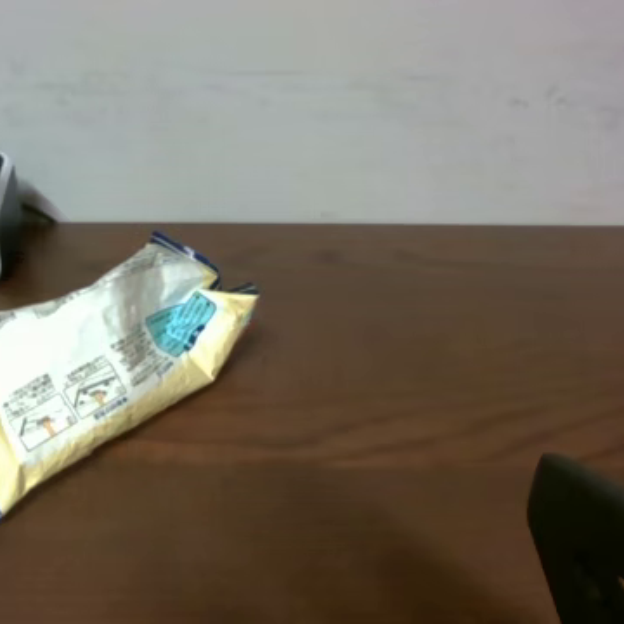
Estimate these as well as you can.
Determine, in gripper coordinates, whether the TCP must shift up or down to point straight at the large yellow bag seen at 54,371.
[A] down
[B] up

A

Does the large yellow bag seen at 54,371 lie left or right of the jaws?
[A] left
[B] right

A

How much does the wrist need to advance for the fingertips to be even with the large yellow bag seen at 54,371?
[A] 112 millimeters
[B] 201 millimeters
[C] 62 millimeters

B

